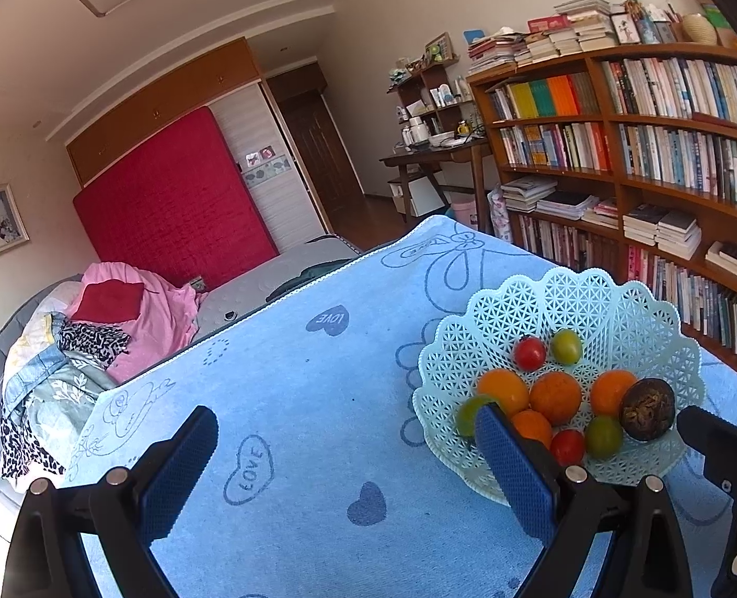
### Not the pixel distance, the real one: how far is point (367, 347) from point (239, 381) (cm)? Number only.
18

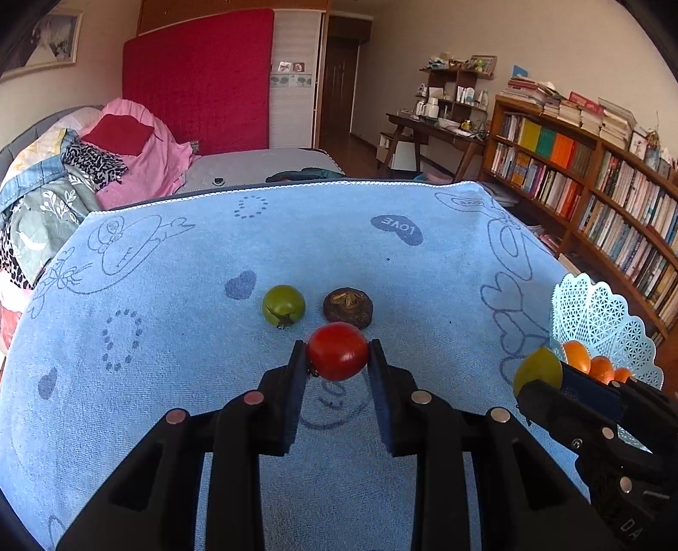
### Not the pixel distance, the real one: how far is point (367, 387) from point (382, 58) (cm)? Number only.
463

